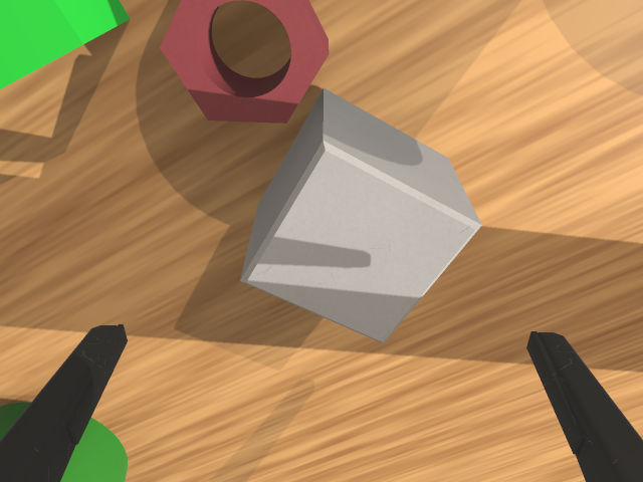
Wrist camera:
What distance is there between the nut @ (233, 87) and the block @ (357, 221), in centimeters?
4 centimeters.
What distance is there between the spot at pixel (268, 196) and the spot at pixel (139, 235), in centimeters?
5 centimeters.
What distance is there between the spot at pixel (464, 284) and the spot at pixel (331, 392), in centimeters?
7 centimeters.
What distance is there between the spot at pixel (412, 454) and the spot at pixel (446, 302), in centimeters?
8 centimeters.
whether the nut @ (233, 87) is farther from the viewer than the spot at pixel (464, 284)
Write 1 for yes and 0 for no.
0
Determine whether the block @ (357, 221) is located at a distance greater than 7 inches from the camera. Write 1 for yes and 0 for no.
0
